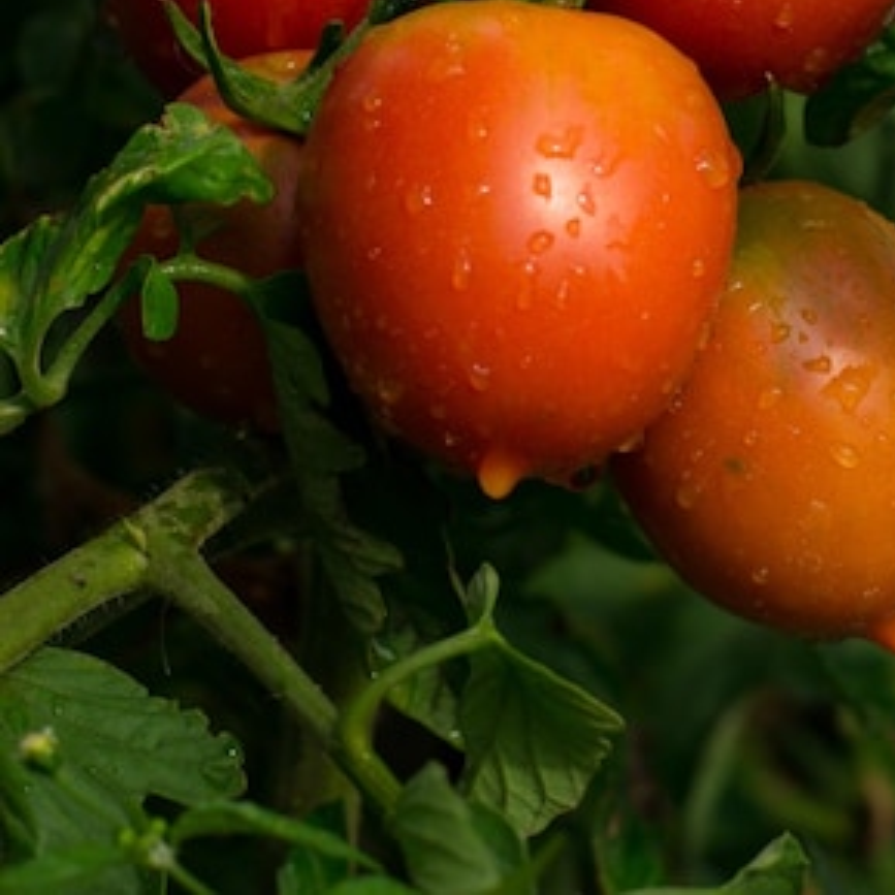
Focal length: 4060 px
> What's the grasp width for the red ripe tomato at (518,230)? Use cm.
about 5.7 cm
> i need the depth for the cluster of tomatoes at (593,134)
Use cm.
about 53.6 cm
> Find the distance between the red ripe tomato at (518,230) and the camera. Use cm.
about 53.4 cm
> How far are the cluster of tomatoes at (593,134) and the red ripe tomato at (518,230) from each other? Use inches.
about 0.6 in
